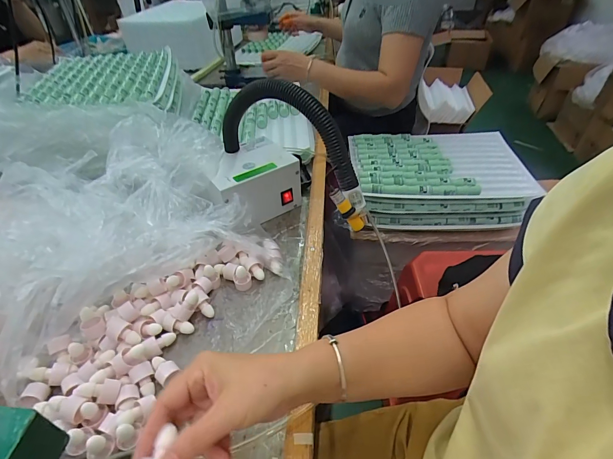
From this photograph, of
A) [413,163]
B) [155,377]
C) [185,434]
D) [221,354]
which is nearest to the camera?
[185,434]

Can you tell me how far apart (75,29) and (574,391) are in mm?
1634

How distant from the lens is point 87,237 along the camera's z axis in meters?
0.394

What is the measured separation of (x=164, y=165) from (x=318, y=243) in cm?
28.4

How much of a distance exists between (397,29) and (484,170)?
0.430 meters

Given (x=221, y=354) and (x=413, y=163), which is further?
(x=413, y=163)

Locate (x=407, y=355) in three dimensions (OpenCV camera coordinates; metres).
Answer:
(0.098, 0.122, 0.328)

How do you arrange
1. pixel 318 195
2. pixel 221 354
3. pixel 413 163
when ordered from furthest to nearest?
pixel 413 163 → pixel 318 195 → pixel 221 354

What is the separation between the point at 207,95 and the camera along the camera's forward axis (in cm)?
101.9

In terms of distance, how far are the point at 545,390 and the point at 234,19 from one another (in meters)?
1.164

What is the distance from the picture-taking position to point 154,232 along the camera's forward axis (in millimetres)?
484

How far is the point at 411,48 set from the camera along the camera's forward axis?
90.1 centimetres

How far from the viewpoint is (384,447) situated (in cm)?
41.9

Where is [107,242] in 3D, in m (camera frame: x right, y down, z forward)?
(-0.239, 0.016, 0.408)

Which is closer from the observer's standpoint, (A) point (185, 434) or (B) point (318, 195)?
(A) point (185, 434)

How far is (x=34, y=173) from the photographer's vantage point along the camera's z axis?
1.597ft

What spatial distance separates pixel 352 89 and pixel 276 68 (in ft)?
0.711

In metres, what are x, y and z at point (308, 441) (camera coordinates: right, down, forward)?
(0.002, 0.216, 0.347)

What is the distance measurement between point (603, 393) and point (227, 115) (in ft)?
1.811

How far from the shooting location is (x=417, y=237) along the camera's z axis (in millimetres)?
897

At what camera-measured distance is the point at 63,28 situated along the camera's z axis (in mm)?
1327

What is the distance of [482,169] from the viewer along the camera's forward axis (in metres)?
0.915

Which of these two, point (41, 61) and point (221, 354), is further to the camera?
point (41, 61)
